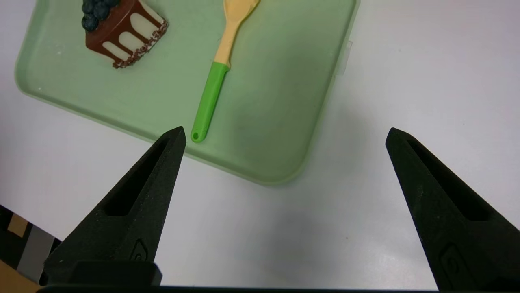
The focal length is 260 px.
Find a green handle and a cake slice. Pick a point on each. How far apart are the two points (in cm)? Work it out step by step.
Green handle: pixel (219, 69), depth ~ 24.3 cm
Cake slice: pixel (125, 27), depth ~ 24.9 cm
Offset across the image ~ 10.1 cm
Depth offset = 24.9 - 24.3 = 0.6 cm
Total distance = sqrt(offset across the image**2 + depth offset**2) = sqrt(10.1**2 + 0.6**2) = 10.1 cm
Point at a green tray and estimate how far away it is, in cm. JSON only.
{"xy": [141, 98], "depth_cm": 28.1}
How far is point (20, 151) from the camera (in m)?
0.33
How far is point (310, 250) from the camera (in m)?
0.22
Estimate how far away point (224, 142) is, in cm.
24.9
